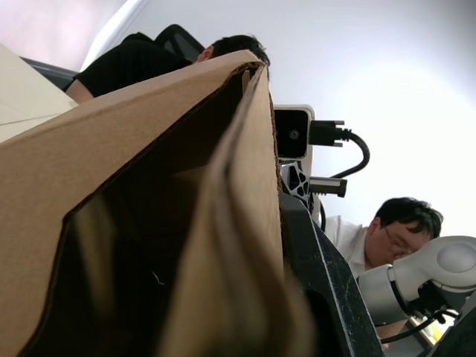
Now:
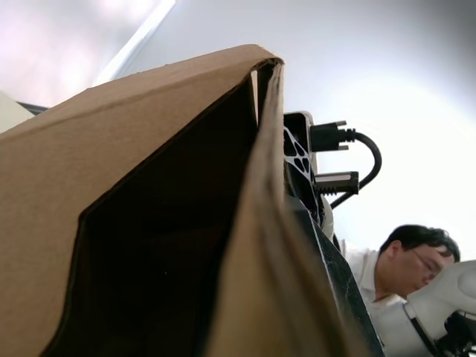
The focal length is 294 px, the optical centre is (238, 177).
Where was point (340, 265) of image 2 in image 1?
on the gripper
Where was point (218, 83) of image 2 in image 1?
moved
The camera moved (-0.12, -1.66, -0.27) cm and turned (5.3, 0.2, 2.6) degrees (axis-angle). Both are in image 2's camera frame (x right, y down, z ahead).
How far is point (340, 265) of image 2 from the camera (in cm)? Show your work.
Match in image 1: it moves with the camera, so can't triangulate
Depth ≈ 7.6 cm
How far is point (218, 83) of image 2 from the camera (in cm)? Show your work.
Match in image 1: it moved, so can't triangulate
Depth ≈ 6.5 cm
